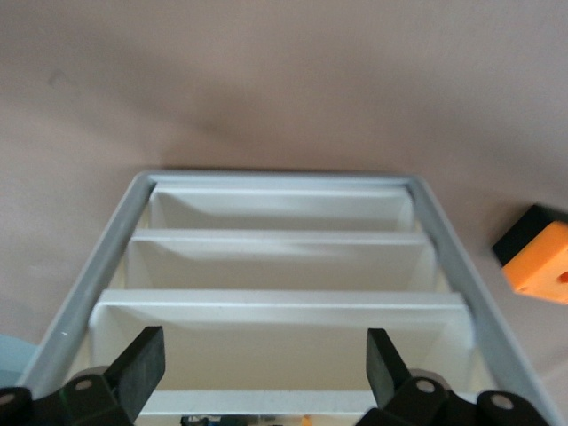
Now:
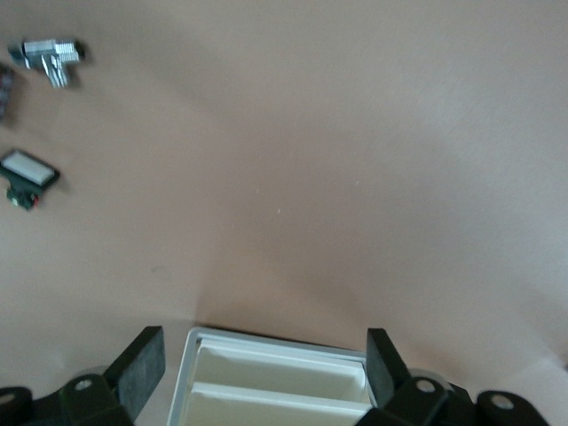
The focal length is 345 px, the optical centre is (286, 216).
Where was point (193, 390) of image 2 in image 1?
[135, 238]
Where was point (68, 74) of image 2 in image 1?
out of view
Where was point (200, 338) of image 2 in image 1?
[153, 182]
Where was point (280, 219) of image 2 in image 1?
out of view
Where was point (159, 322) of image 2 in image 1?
[103, 176]
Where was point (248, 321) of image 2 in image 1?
[217, 149]
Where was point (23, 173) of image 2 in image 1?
out of view
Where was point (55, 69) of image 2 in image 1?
out of view
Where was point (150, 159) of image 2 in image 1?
out of view
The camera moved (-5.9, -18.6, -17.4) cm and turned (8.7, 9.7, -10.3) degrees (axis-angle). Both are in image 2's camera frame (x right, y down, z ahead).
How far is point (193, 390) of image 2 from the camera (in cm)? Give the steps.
In image 1: (135, 238)
Lens distortion: small
With the camera's turn undone = (135, 238) rotated by (-8.7, -9.7, 10.3) degrees = (49, 260)
Disparity in x = 49 - 193 = -144 px
Pixels from centre = 49 - 286 = -237 px
Depth = (focal length × move right - pixels from centre × move ahead) / disparity = (345 × (-5.9) - (-237) × (-17.4)) / (-144) = (-2035.5 - 4123.8) / (-144) = -6159.3 / (-144) = 42.8 cm
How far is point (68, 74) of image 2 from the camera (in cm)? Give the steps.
In image 1: out of view, so can't triangulate
Depth by eye ≈ 32.7 cm
